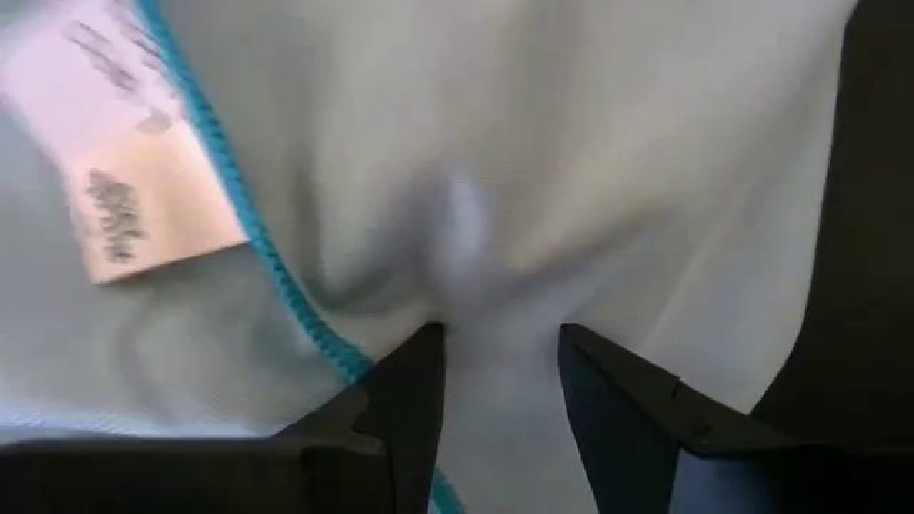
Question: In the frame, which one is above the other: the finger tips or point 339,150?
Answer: point 339,150

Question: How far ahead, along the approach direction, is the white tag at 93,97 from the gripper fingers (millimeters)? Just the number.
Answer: 18

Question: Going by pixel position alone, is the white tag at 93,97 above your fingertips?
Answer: yes

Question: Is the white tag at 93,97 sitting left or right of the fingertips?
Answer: left

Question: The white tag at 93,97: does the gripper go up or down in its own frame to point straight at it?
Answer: up

